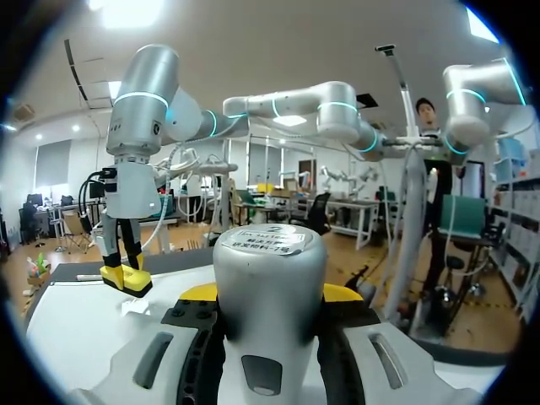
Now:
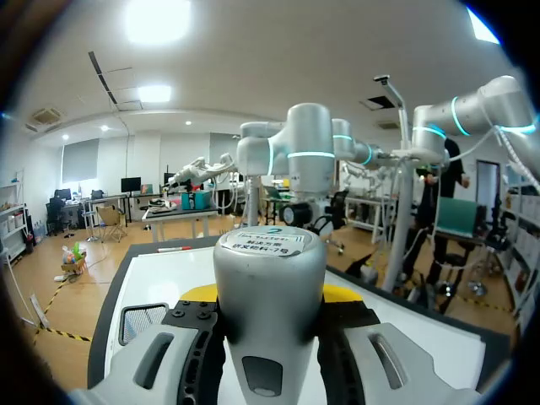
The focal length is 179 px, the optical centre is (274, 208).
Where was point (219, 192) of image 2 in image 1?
[191, 199]
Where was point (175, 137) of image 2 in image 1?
hidden
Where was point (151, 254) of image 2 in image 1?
[69, 282]
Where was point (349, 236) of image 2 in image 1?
[331, 243]
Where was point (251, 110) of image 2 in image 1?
hidden
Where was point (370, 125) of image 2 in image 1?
hidden
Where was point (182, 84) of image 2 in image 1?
hidden
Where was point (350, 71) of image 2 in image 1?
[334, 65]
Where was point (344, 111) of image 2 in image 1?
hidden
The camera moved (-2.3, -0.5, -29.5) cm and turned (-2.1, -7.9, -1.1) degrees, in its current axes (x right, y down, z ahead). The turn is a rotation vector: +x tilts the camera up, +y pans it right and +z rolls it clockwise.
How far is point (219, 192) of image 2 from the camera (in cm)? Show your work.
Same point in image 1: (191, 199)
Lens distortion: too large to triangulate
Depth ≈ 462.1 cm
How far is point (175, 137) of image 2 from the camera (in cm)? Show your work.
Same point in image 1: hidden, so can't triangulate
Depth ≈ 415.5 cm
